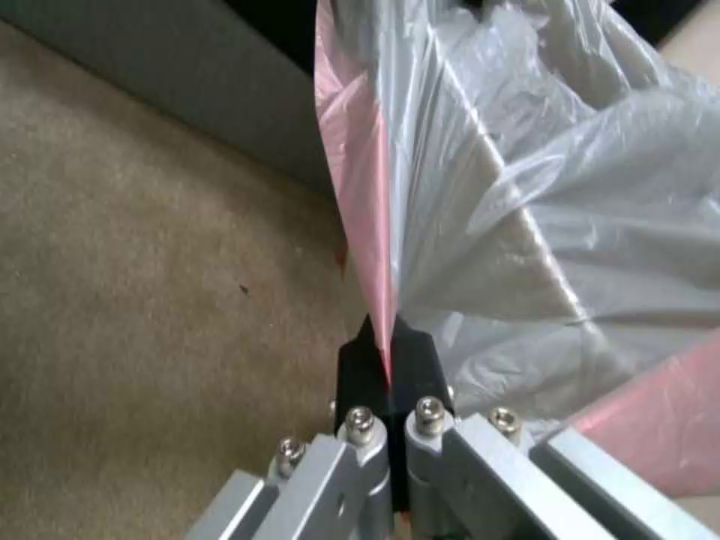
Query: Which is the closer of the two, the surface at (189, 376) or the surface at (100, 75)?
Result: The surface at (189, 376)
Query: Which is the closer of the two, the surface at (667, 37) or the surface at (208, 373)?
Result: The surface at (208, 373)
Query: Which is the closer of the two, the surface at (271, 226) or the surface at (100, 322)?
Result: The surface at (100, 322)
Query: What's the distance from my viewpoint to the surface at (52, 205)? (in cm) No need to be exact. Don't use digits.
Result: Forty-eight centimetres
